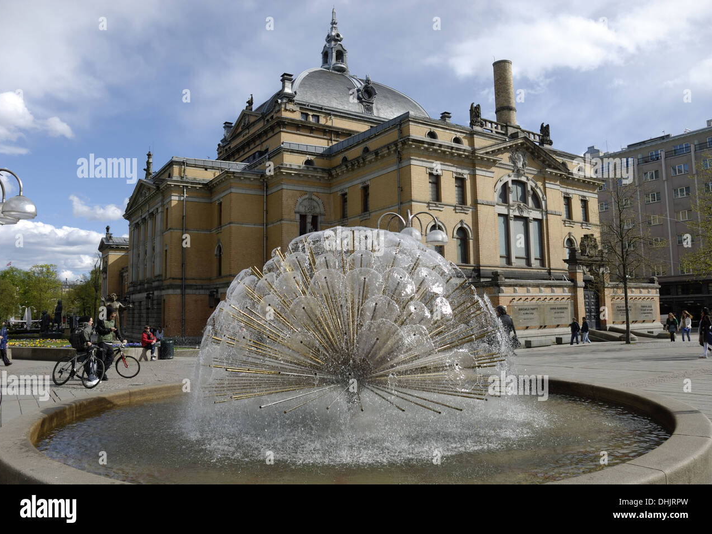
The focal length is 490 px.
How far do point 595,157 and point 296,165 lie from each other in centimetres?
4922

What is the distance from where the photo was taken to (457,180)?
1316 inches

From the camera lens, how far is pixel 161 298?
130 feet

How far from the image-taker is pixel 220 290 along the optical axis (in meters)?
37.9

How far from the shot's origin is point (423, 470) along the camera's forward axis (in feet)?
15.6

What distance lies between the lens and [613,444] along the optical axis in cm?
570

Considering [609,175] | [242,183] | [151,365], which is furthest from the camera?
[609,175]

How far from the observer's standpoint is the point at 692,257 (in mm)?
25589

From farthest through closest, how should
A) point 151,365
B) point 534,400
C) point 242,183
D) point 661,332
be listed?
point 242,183
point 661,332
point 151,365
point 534,400

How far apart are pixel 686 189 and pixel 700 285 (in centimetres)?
1098

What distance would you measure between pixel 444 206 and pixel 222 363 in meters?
27.2

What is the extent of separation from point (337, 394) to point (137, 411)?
4.12 m

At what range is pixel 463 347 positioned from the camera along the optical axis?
6397 millimetres

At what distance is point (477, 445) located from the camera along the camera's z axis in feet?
18.4

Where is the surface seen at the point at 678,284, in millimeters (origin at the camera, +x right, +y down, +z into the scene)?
(35572, 1959, 54462)

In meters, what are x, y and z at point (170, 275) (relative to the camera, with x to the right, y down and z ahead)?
(-14.77, 0.66, 39.06)

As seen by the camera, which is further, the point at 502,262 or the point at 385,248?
the point at 502,262

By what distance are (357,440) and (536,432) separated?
2.34 metres

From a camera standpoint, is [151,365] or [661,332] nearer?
[151,365]

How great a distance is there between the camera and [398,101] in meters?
49.6

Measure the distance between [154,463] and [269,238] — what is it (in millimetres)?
33777

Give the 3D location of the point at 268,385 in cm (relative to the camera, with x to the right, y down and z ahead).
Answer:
(-108, 146, 607)
